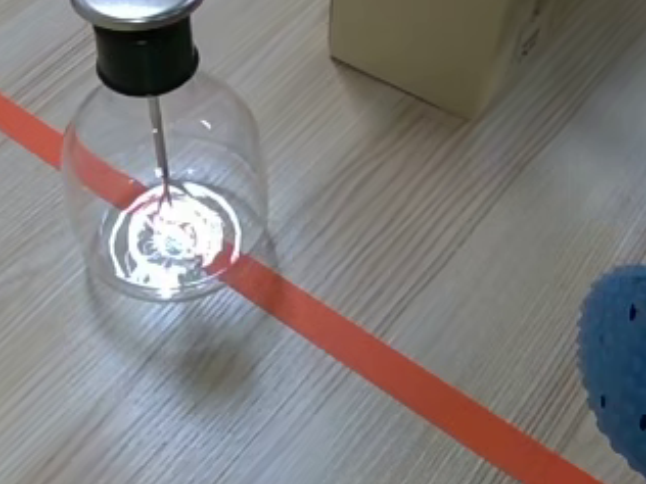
Of the two, the flask located at 164,170 and the surface at 348,180, the one nearest the camera is the flask located at 164,170.
From where the picture was taken, the surface at 430,221 is about 0.41 metres away.
The surface at 50,11 lies at roughly 0.51 metres from the camera.
The surface at 630,436 appears at a camera distance of 0.10 metres.
The distance of the surface at 203,260 from the surface at 90,82 is about 0.17 metres.
distance from the surface at 630,436 to the flask located at 164,170 is roughly 0.25 metres
